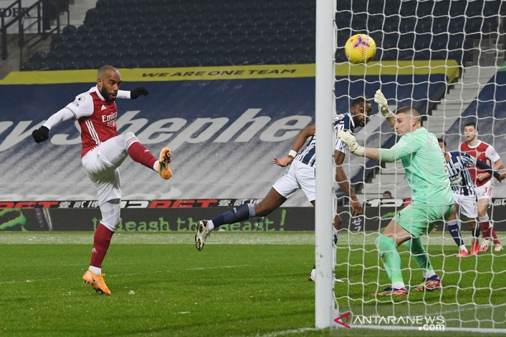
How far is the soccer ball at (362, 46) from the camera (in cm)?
1449.2
